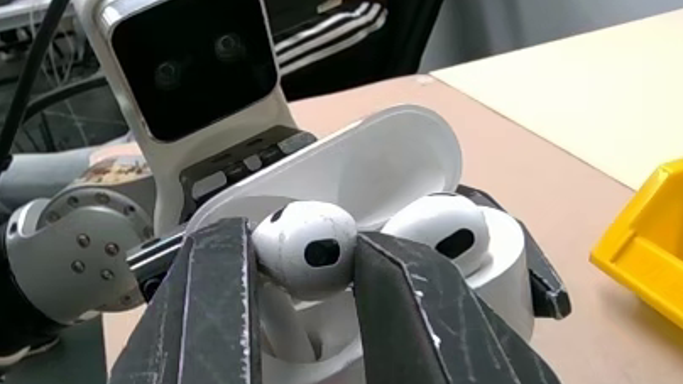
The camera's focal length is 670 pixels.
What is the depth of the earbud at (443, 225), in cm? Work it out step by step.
Actual size ≈ 1.6 cm
Endpoints: (407, 206), (488, 249)
Apparent size = √((488 − 407)² + (249 − 206)²) = 92 px
Distance = focal length × actual size ÷ apparent size = 670 × 1.6 ÷ 92 = 11.7 cm
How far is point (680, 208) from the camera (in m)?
0.35
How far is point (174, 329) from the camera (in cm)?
6.9
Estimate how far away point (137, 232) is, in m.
0.26
